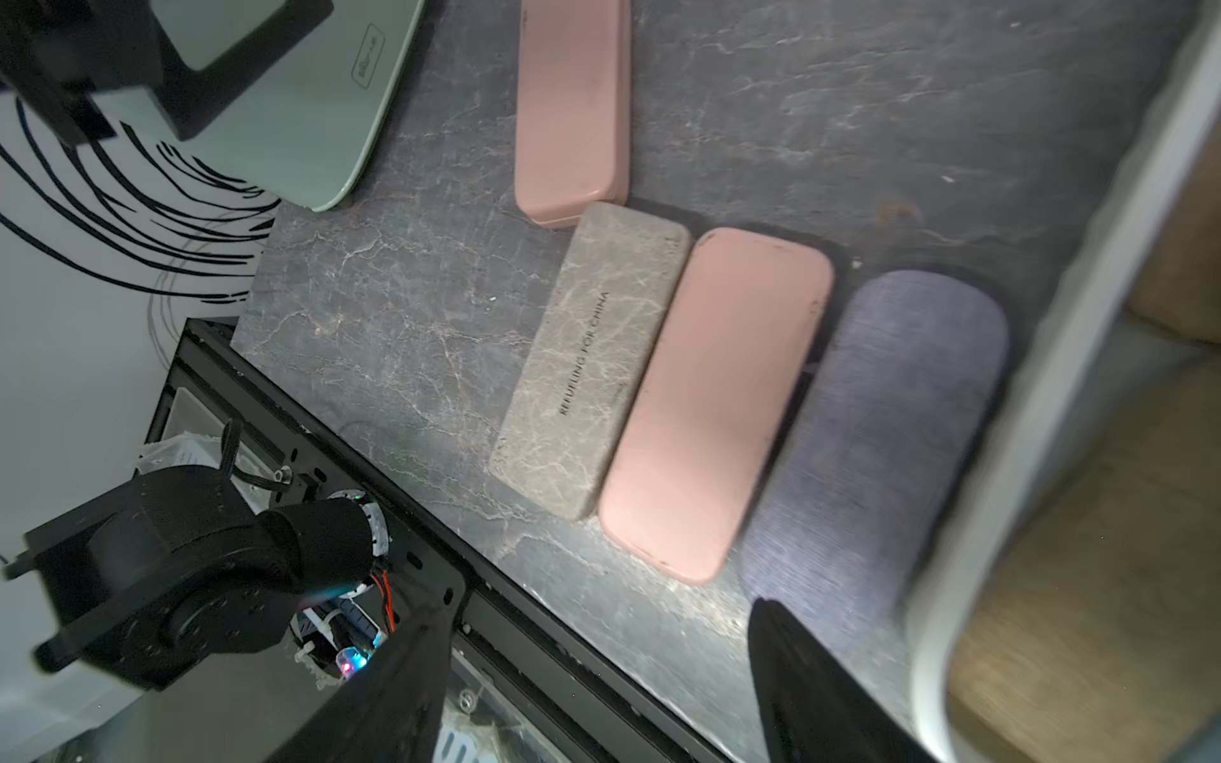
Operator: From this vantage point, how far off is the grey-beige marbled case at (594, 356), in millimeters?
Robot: approx. 231 mm
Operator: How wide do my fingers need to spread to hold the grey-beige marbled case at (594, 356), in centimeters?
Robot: approx. 6.5 cm
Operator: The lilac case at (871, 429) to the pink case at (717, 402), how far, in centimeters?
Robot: approx. 6.4 cm
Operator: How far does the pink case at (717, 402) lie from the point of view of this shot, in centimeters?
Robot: approx. 20.8 cm
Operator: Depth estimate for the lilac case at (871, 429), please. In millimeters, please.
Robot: approx. 174 mm
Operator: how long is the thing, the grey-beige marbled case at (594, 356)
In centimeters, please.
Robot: approx. 15.8 cm
